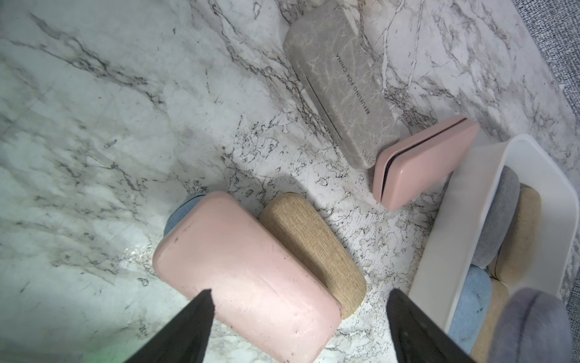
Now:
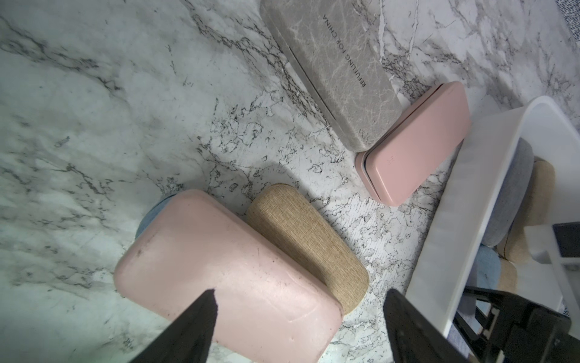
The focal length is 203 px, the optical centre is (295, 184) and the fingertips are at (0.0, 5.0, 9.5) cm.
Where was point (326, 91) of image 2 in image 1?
[336, 115]
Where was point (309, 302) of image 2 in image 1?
[313, 299]
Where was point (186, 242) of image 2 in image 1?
[214, 234]
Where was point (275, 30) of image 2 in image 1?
[295, 62]
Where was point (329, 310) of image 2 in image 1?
[330, 309]
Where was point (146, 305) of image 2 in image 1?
[176, 286]
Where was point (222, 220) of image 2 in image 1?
[245, 218]
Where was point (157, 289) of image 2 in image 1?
[188, 272]
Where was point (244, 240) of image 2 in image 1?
[262, 237]
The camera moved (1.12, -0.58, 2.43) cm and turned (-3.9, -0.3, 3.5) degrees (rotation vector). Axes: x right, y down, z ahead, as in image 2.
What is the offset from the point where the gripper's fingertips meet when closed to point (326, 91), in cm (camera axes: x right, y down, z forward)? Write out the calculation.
Same point in image 1: (336, 115)
Lens distortion: small
Without the rotation = (336, 115) rotated by (3.9, 0.3, -3.5) degrees = (333, 97)
Shift in x = 333 - 326 = 7 px, too small to triangulate
Depth ~ 18.4 cm
Right of the camera ~ 2.9 cm
Down from the camera ~ -7.9 cm
From the fingertips = (right, down, depth) - fingertips = (2.9, -7.9, 18.4) - (0.0, 5.0, 9.5) = (2.9, -12.9, 8.9) cm
Would closing now pinch that exact spot? no
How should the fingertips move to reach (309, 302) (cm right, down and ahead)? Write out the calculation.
Same point in image 1: (313, 299)
Lens distortion: small
Without the rotation = (313, 299) rotated by (3.9, 0.3, -3.5) degrees = (320, 280)
Shift in y = 280 - 302 = -22 px
Pixels from centre = 280 - 184 = 96 px
Depth = (focal length * move down - pixels from centre * move ahead) / shift = (203 * (-0.58) - 96 * 2.43) / (-22) = (-117.74 - 233.28) / (-22) = -351.02 / (-22) = 16.0 cm
Right of the camera ~ 1.1 cm
Down from the camera ~ 8.7 cm
From the fingertips = (right, down, depth) - fingertips = (1.1, 8.7, 16.0) - (0.0, 5.0, 9.5) = (1.1, 3.7, 6.5) cm
Would closing now pinch that exact spot? no
